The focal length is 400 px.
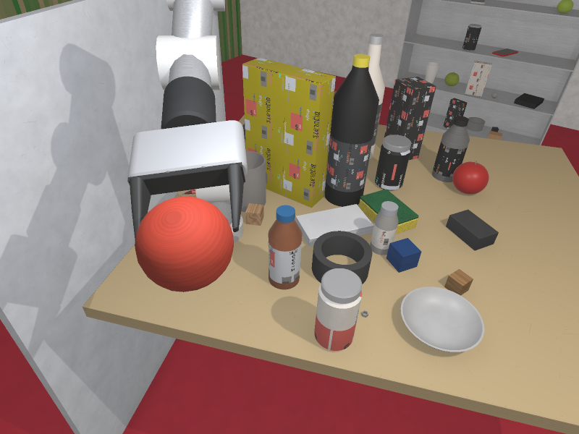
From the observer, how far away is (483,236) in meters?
0.776

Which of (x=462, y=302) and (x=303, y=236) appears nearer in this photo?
(x=462, y=302)

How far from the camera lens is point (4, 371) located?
4.485ft

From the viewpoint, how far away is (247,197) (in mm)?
847

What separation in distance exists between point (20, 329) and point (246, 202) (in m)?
0.492

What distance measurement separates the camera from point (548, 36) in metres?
2.096

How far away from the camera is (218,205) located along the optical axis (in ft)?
2.424

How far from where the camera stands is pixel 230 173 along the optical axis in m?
0.381

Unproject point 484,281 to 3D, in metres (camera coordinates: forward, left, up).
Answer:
(0.728, -0.352, -0.116)

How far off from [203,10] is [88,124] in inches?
18.61

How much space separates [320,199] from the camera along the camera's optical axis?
2.989 ft

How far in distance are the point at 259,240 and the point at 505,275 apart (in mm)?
464

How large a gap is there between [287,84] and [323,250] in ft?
1.049

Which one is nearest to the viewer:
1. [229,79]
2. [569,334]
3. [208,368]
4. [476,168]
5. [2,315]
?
[569,334]

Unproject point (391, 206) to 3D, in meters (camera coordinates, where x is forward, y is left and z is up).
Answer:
(0.728, -0.184, 0.019)

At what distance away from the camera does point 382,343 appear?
618 millimetres

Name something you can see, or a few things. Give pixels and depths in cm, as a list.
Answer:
- cube (458, 282): 68.3 cm
- bottle (351, 135): 79.0 cm

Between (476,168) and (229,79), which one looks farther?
(229,79)
